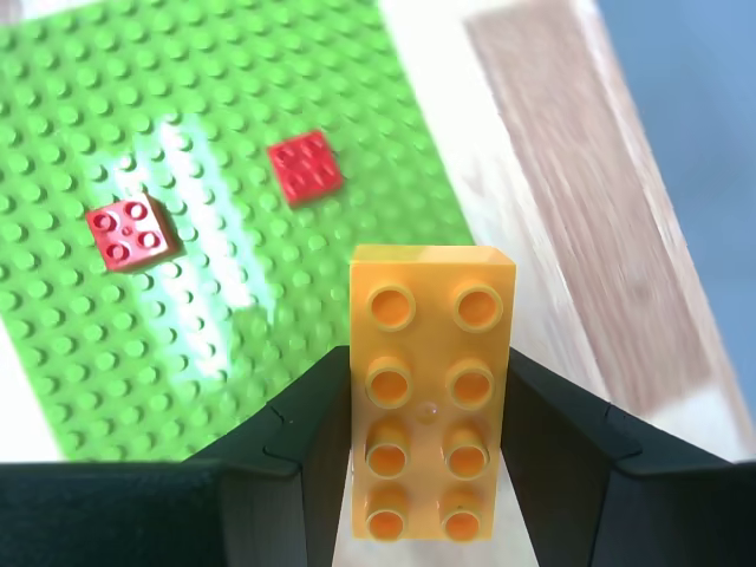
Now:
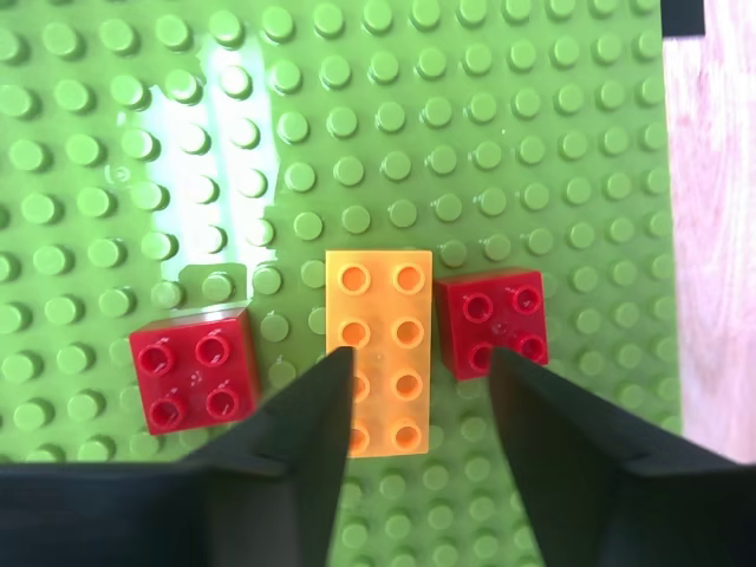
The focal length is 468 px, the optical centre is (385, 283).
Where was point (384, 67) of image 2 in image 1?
[204, 44]
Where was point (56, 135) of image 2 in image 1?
[22, 123]
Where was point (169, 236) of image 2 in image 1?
[100, 165]
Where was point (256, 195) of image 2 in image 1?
[147, 131]
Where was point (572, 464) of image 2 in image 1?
on the gripper
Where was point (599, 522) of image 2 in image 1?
on the gripper
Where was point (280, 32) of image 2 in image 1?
[138, 38]
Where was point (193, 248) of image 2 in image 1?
[116, 170]
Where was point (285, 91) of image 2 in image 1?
[149, 70]
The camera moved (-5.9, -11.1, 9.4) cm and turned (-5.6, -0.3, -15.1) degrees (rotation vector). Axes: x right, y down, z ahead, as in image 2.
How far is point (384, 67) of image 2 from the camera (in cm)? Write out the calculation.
Same point in image 1: (204, 44)
Lens distortion: small
Corrected for the turn = (204, 44) rotated by (5.6, 0.3, 15.1) degrees = (274, -58)
Disparity in y = -58 - 67 = -125 px
Pixels from centre = -58 - 283 = -341 px
Depth = (focal length × move down - pixels from centre × move ahead) / disparity = (468 × (-11.1) - (-341) × 9.4) / (-125) = (-5194.8 - (-3205.4)) / (-125) = -1989.4 / (-125) = 15.9 cm
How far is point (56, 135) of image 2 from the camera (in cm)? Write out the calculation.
Same point in image 1: (22, 123)
Lens distortion: small
Corrected for the turn = (22, 123) rotated by (5.6, 0.3, 15.1) degrees = (71, -23)
Disparity in y = -23 - 135 = -158 px
Pixels from centre = -23 - 283 = -306 px
Depth = (focal length × move down - pixels from centre × move ahead) / disparity = (468 × (-11.1) - (-306) × 9.4) / (-158) = (-5194.8 - (-2876.4)) / (-158) = -2318.4 / (-158) = 14.7 cm
